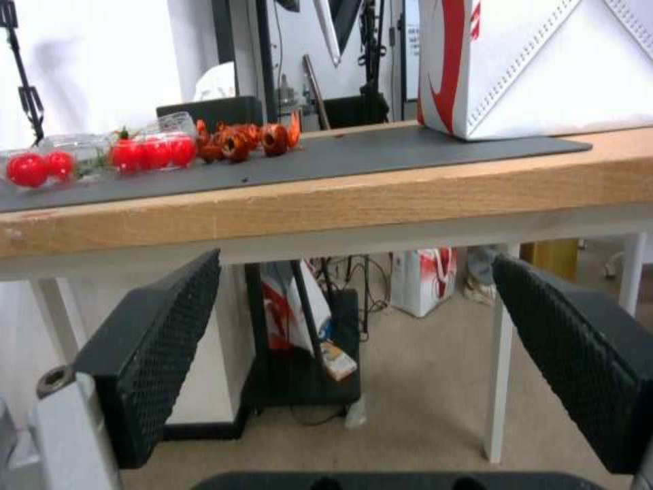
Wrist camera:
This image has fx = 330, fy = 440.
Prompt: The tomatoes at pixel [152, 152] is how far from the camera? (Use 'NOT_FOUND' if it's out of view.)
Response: ~15.2 in

